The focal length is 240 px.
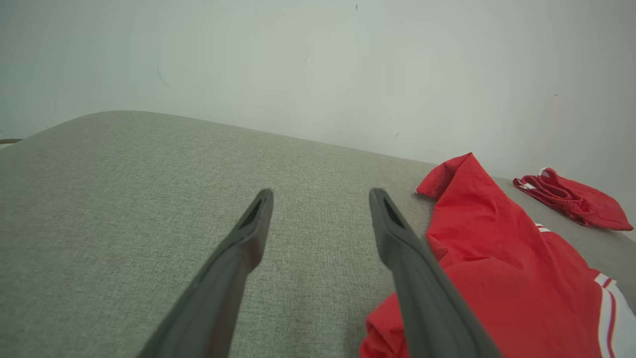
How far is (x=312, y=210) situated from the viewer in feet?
0.80

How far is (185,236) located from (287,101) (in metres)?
0.41

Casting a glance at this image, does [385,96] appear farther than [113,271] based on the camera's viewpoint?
Yes

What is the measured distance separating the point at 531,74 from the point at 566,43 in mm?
98

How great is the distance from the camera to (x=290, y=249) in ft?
0.65

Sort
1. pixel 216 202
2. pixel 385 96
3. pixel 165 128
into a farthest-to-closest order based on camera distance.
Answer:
pixel 385 96 → pixel 165 128 → pixel 216 202

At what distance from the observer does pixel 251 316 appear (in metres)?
0.15

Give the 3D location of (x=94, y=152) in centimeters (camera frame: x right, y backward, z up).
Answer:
(-24.7, -26.2, 2.5)

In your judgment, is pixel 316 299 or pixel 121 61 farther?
pixel 121 61

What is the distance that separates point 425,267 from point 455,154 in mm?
654

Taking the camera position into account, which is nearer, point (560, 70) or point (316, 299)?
point (316, 299)

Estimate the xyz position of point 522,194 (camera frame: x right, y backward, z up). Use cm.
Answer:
(37.7, -42.6, -3.7)

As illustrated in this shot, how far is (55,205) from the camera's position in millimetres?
188

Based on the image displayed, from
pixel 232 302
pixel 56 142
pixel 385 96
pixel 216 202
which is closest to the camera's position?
pixel 232 302

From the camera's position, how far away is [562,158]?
0.64m

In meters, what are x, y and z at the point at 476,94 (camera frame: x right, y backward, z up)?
(0.375, -0.549, 0.186)

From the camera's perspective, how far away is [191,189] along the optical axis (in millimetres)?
235

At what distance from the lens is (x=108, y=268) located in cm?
15.8

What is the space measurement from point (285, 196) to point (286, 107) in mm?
338

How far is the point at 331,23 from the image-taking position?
1.542 ft

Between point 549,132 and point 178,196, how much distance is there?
84.0 cm

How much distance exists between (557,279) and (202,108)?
2.062 feet

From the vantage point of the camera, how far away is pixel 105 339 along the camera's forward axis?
12.7 cm
